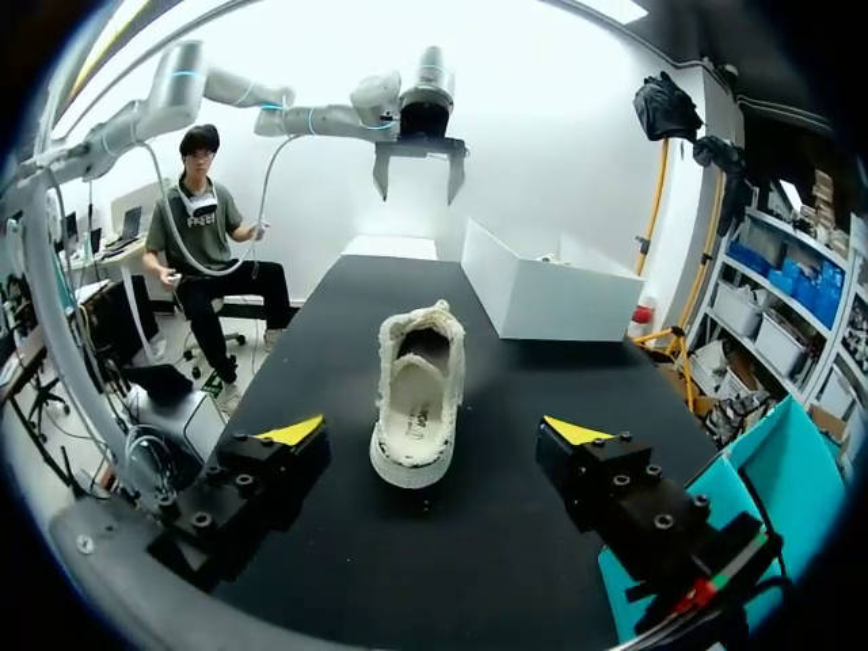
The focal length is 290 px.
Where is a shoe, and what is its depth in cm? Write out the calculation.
Pixel: (414, 358)
Edge pixels: (380, 390), (461, 397)
Span in the image = √((461 - 380)² + (397 - 390)²) = 81 px
Actual span ≈ 7.4 cm
Distance = focal length × actual span / span in the image = 290 × 7.4 / 81 = 26.5 cm
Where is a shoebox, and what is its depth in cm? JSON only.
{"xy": [544, 285], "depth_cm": 43.2}
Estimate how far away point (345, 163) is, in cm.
137.5
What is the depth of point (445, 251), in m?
1.661
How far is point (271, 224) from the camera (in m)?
1.509
